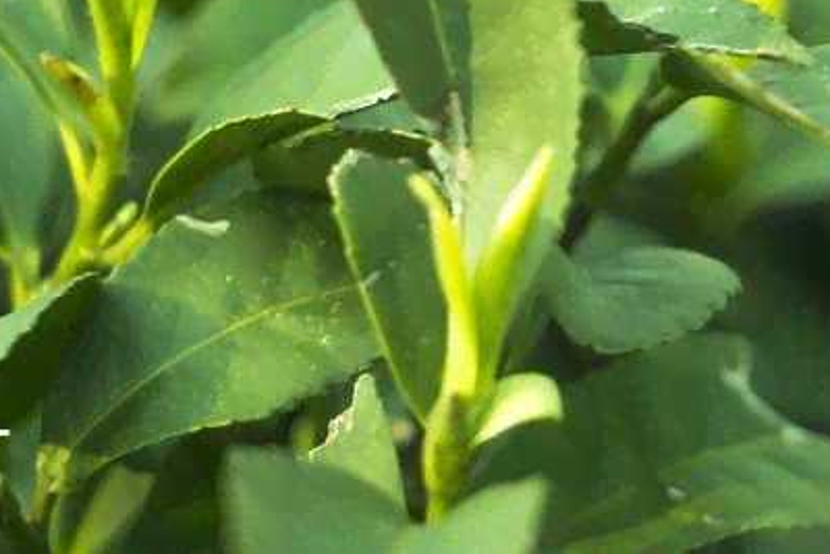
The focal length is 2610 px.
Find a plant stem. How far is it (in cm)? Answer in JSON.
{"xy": [621, 152], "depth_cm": 27.5}
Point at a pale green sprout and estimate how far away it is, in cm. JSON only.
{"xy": [117, 32], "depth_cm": 25.8}
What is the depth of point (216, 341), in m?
0.251
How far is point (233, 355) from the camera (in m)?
0.250
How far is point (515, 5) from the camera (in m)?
0.245
